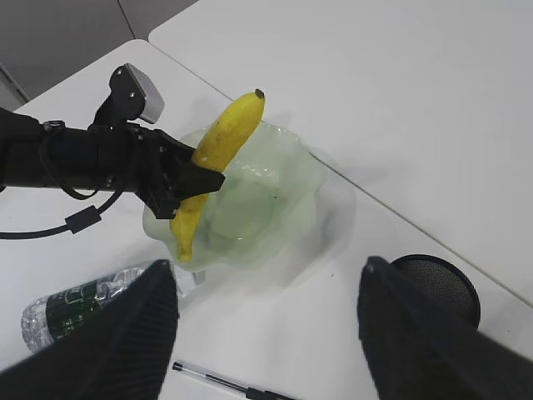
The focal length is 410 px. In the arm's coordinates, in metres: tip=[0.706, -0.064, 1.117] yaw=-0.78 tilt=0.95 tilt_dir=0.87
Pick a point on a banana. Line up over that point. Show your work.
Banana: at (237, 122)
Spot straight below the gripper: (294, 376)
Offset right in the image: about -0.036 m
Offset up in the image: about 0.189 m
Image right, in the arm's axes = (cos(yaw), sin(yaw)) = (cos(-0.78), sin(-0.78)) = (0.711, -0.703)
Image up, in the arm's axes = (-sin(yaw), cos(yaw)) = (0.703, 0.711)
Move = offset right * image right + offset up * image up = -0.036 * (0.711, -0.703) + 0.189 * (0.703, 0.711) = (0.107, 0.160) m
Target = tip + move = (0.706, -0.064) + (0.107, 0.160) = (0.813, 0.096) m
Length of the move = sqrt(0.107^2 + 0.160^2) = 0.192 m
Lined up already (within 0.02 m)? 0.192 >= 0.02, so no
